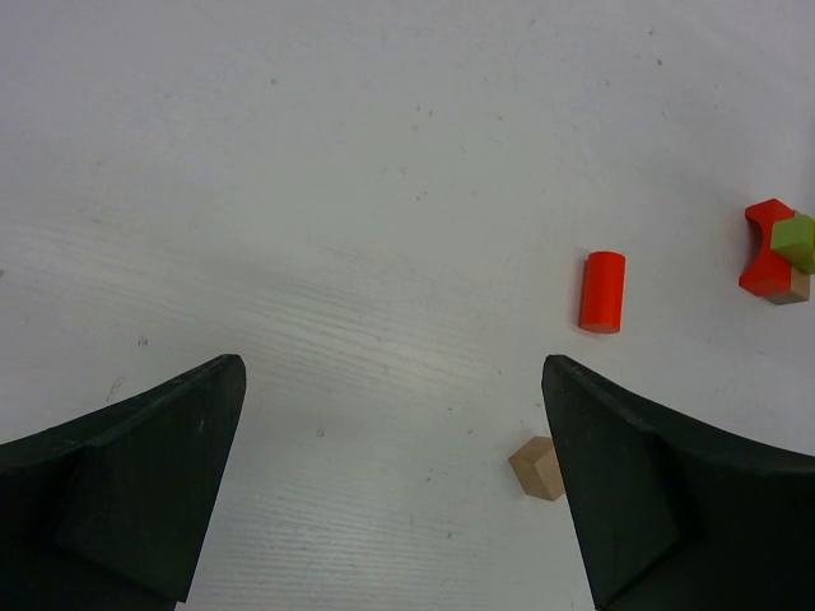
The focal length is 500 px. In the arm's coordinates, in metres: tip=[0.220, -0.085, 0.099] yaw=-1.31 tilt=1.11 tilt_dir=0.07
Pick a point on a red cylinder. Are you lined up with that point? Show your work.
Red cylinder: pixel (604, 279)
Spot straight below the gripper: (316, 406)
Error right in the image ≈ 0.183 m
Error up in the image ≈ 0.084 m
Image right, in the arm's axes = (cos(yaw), sin(yaw)) = (cos(-1.31), sin(-1.31)) = (0.258, -0.966)
Image up, in the arm's axes = (-sin(yaw), cos(yaw)) = (0.966, 0.258)
Move = error right × image right + error up × image up = 0.183 × (0.258, -0.966) + 0.084 × (0.966, 0.258) = (0.128, -0.155) m
New position = tip + move = (0.220, -0.085) + (0.128, -0.155) = (0.348, -0.240) m
Distance to move = √(0.128² + (-0.155)²) = 0.201 m
Lined up (within 0.02 m)? 0.201 ≥ 0.02, so no
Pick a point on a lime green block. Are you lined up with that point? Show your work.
Lime green block: pixel (793, 234)
Spot straight below the gripper: (316, 406)
Error right in the image ≈ 0.366 m
Error up in the image ≈ 0.136 m
Image right, in the arm's axes = (cos(yaw), sin(yaw)) = (cos(-1.31), sin(-1.31)) = (0.258, -0.966)
Image up, in the arm's axes = (-sin(yaw), cos(yaw)) = (0.966, 0.258)
Move = error right × image right + error up × image up = 0.366 × (0.258, -0.966) + 0.136 × (0.966, 0.258) = (0.226, -0.318) m
New position = tip + move = (0.220, -0.085) + (0.226, -0.318) = (0.446, -0.403) m
Distance to move = √(0.226² + (-0.318)²) = 0.390 m
Lined up (within 0.02 m)? 0.390 ≥ 0.02, so no
